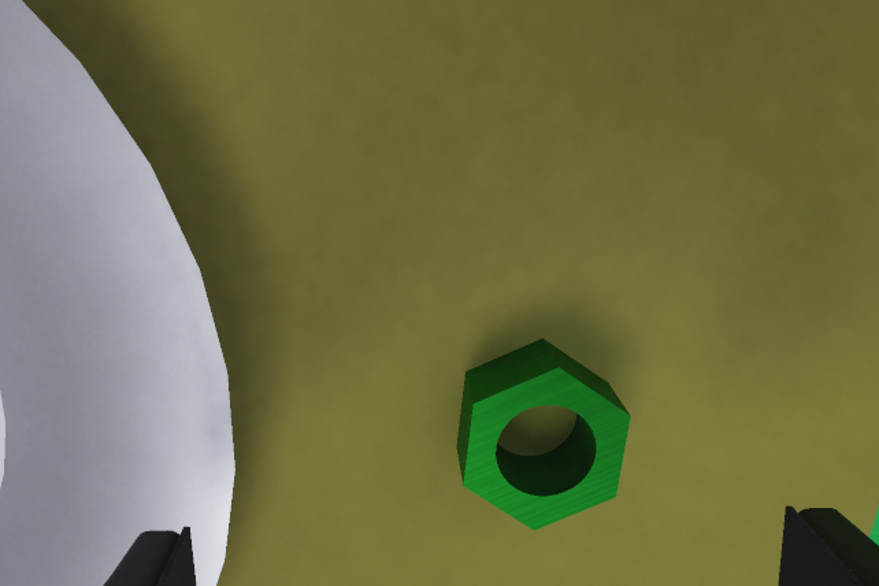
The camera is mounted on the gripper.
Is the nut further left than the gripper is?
No
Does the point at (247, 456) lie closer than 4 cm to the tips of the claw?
No
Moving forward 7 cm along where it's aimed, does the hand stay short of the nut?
No
